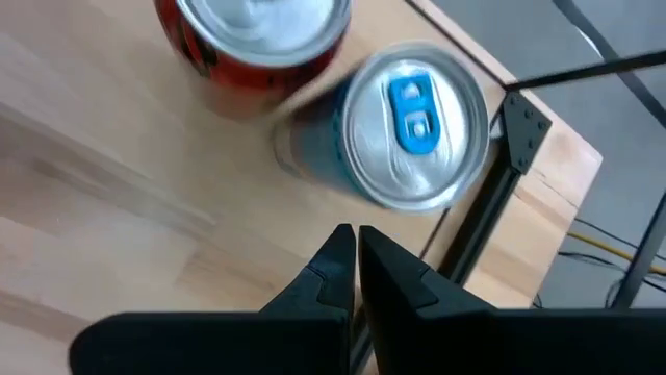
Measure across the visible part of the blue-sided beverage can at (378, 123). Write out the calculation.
Physical size ~ 5.1 cm
Edge pixels: (346, 78), (437, 207)
Size in pixels = sqrt((437 - 346)**2 + (207 - 78)**2) = 158 px
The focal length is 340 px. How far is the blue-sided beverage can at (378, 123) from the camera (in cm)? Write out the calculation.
Depth = focal length * physical size / size in pixels = 340 * 5.1 / 158 = 11.0 cm
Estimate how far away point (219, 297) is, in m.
0.27
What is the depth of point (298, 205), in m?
0.23
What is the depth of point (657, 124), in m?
1.64
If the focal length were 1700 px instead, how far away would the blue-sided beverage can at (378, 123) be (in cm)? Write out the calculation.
Depth = focal length * physical size / size in pixels = 1700 * 5.1 / 158 = 54.9 cm
